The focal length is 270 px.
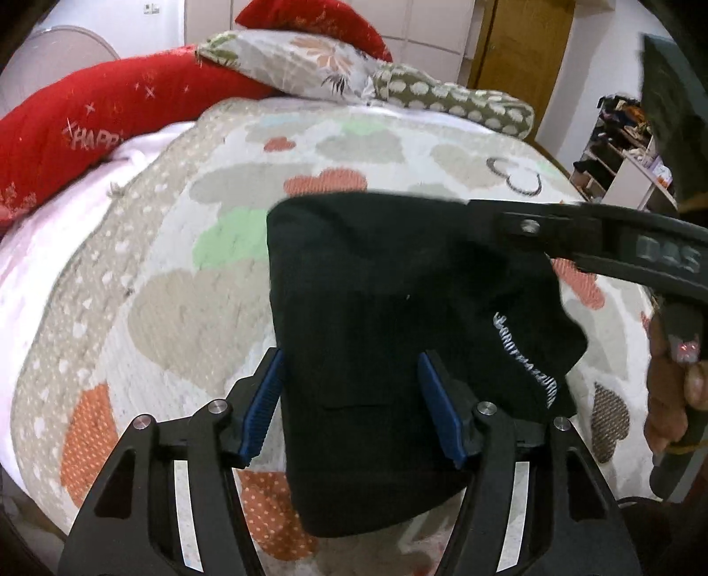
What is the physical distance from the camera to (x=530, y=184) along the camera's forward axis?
35.3 centimetres

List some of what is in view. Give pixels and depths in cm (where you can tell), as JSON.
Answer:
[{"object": "heart-patterned bedspread", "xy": [186, 248], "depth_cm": 20.9}, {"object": "floral pillow", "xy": [301, 66], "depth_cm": 43.0}, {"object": "wooden door", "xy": [517, 48]}, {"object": "spotted bolster", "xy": [464, 102], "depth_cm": 49.8}, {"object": "cluttered shelf", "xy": [619, 150]}, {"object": "black pants", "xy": [389, 319], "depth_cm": 13.1}]

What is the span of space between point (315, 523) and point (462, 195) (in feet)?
1.120

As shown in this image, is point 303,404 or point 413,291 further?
point 413,291

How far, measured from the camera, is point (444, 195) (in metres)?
0.294

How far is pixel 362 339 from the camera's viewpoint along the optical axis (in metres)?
0.119

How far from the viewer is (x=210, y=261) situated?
0.203 meters

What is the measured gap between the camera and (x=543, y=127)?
2.061m

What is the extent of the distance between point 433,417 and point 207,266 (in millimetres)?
194

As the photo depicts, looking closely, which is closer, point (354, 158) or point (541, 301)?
point (541, 301)

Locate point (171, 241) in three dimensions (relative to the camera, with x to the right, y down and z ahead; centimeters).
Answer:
(-16.7, -4.5, 21.2)

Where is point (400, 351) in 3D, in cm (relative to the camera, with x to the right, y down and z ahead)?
(2.2, 2.8, 12.0)

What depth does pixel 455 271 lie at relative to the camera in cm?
15.4

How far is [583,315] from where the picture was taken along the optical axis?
20.3cm

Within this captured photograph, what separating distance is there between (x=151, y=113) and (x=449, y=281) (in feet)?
1.952

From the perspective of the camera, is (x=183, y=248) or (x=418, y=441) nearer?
(x=418, y=441)

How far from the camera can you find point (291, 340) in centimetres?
11.9

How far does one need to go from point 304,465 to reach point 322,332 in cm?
5.7
